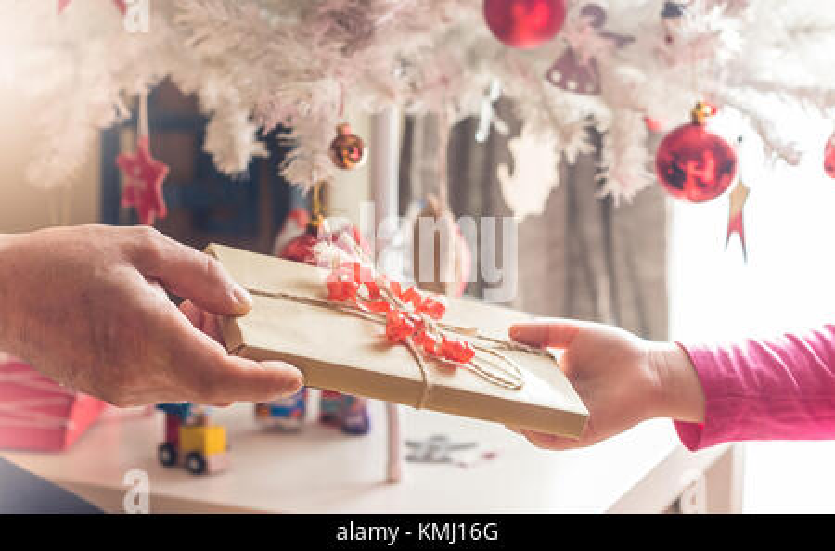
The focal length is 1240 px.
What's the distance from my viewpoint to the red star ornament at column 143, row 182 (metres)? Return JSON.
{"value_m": 1.062}

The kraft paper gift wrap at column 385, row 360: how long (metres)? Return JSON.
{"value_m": 0.246}

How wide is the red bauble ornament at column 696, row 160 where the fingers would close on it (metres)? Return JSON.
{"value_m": 0.059}

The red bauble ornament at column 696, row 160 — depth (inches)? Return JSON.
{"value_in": 36.0}

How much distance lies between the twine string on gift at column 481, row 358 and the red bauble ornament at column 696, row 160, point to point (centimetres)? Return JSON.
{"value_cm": 25.2}

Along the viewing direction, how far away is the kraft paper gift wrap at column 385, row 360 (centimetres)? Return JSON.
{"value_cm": 73.0}

